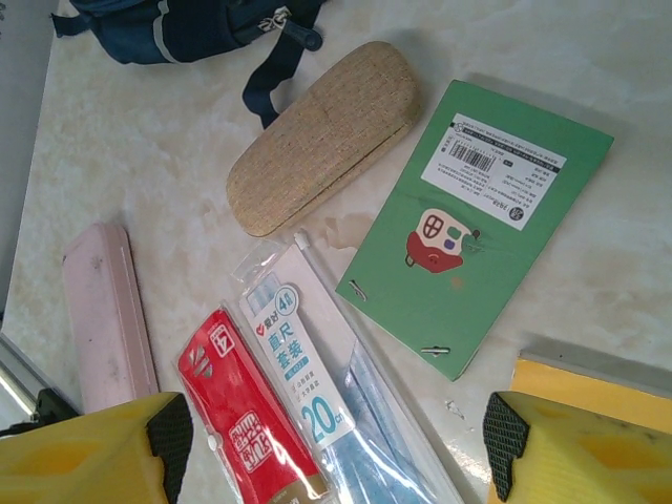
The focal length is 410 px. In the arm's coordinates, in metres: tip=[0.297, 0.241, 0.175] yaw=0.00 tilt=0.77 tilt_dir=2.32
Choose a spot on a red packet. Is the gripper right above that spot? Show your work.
Red packet: at (247, 410)
Going straight down, the gripper lands at: (498, 340)
Gap right in the image: about -0.184 m
Gap up in the image: about -0.062 m
Image right, in the arm's axes = (cos(yaw), sin(yaw)) = (cos(0.00), sin(0.00)) = (1.000, 0.000)
Image up, in the arm's axes = (-sin(yaw), cos(yaw)) = (0.000, 1.000)
Move = gap right * image right + gap up * image up = -0.184 * (1.000, 0.000) + (-0.062) * (0.000, 1.000) = (-0.184, -0.062) m
Goal = tip + move = (0.297, 0.241) + (-0.184, -0.062) = (0.113, 0.179) m
Distance to move = sqrt((-0.184)^2 + (-0.062)^2) = 0.194 m
Lined up (within 0.02 m)? 0.194 >= 0.02, so no
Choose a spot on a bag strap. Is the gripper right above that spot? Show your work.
Bag strap: at (274, 79)
Going straight down, the gripper lands at: (498, 340)
Gap right in the image: about -0.151 m
Gap up in the image: about 0.189 m
Image right, in the arm's axes = (cos(yaw), sin(yaw)) = (cos(0.00), sin(0.00)) = (1.000, 0.000)
Image up, in the arm's axes = (-sin(yaw), cos(yaw)) = (0.000, 1.000)
Move = gap right * image right + gap up * image up = -0.151 * (1.000, 0.000) + 0.189 * (0.000, 1.000) = (-0.151, 0.189) m
Goal = tip + move = (0.297, 0.241) + (-0.151, 0.189) = (0.146, 0.430) m
Distance to move = sqrt((-0.151)^2 + 0.189^2) = 0.242 m
Lined up (within 0.02 m)? 0.242 >= 0.02, so no
